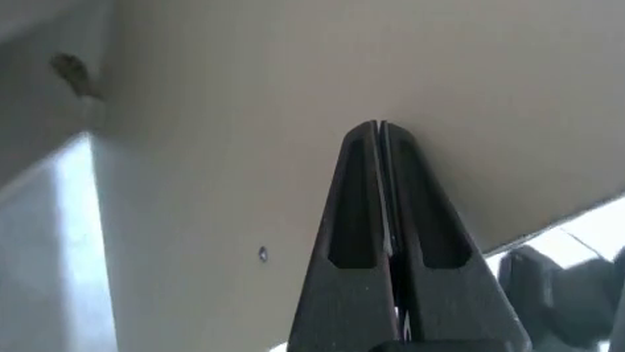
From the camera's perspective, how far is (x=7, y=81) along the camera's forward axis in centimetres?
60.0

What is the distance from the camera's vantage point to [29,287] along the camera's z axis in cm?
65.5

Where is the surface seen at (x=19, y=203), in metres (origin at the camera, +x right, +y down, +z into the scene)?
(-0.447, 0.041, 0.695)

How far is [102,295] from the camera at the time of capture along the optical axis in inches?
27.56

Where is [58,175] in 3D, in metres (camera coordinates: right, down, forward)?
(-0.405, -0.002, 0.722)

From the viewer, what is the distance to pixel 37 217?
700 mm

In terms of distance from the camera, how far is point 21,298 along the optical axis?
2.116ft

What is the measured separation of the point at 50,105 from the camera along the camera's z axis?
1.999ft

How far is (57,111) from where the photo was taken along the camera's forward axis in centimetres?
61.0

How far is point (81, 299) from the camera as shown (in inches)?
26.86

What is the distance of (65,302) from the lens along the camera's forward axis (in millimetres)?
671

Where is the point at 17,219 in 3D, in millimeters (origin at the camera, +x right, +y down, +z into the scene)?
(-443, 64, 686)
